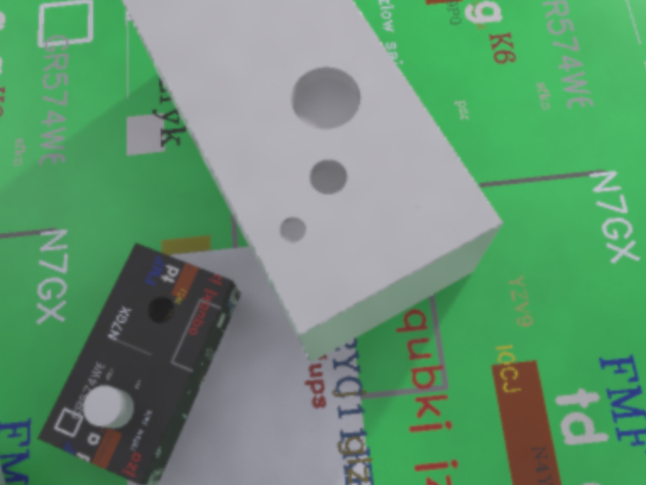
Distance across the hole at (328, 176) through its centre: 0.6 inches
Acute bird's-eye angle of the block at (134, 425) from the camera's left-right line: 68°
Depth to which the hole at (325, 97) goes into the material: 0.4 inches
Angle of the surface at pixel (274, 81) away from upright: 90°
